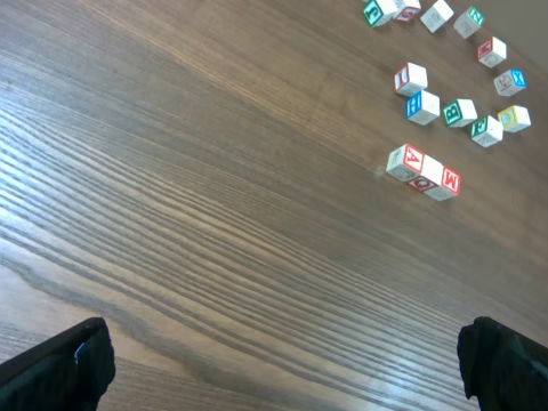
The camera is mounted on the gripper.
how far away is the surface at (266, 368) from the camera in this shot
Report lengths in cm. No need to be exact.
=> About 33 cm.
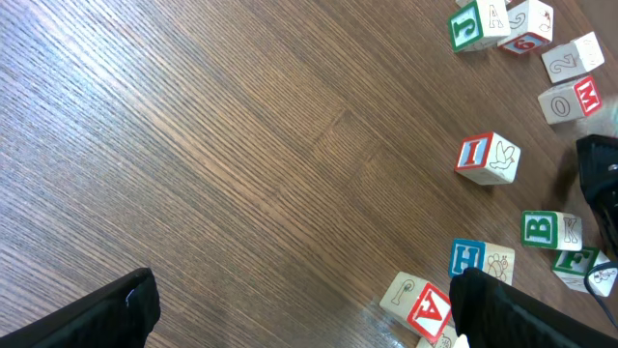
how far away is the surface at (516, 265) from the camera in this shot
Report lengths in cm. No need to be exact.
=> About 27 cm.
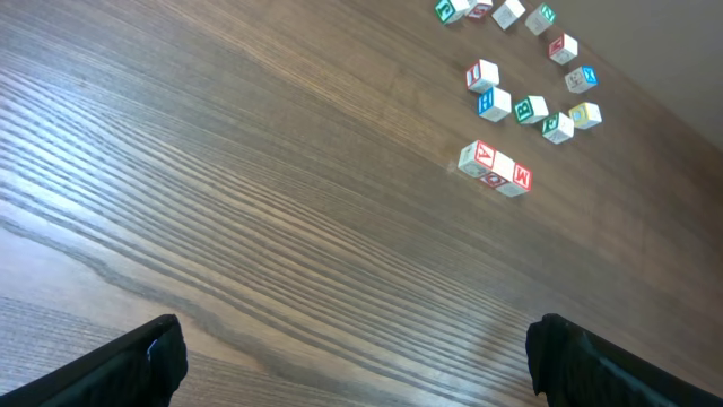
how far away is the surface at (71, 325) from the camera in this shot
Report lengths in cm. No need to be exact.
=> About 26 cm.
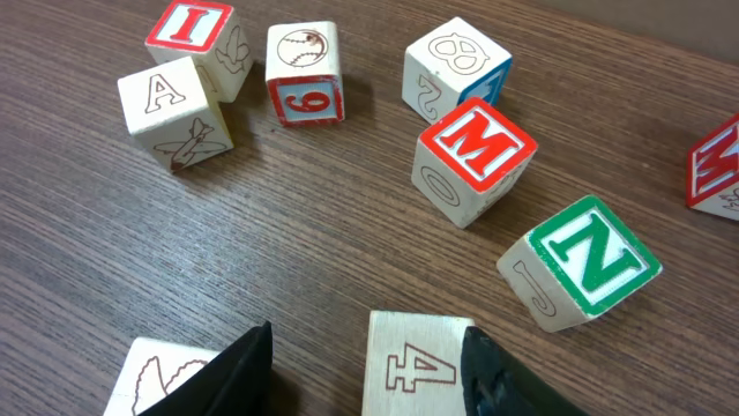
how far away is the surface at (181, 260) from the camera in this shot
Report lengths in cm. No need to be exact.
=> About 14 cm.
